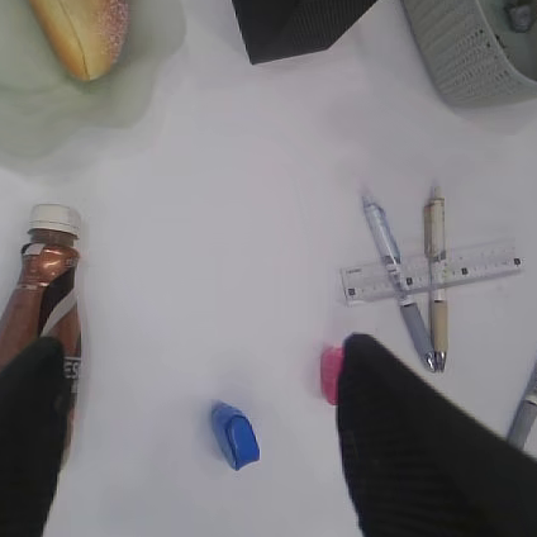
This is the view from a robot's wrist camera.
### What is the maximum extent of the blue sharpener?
47 millimetres.

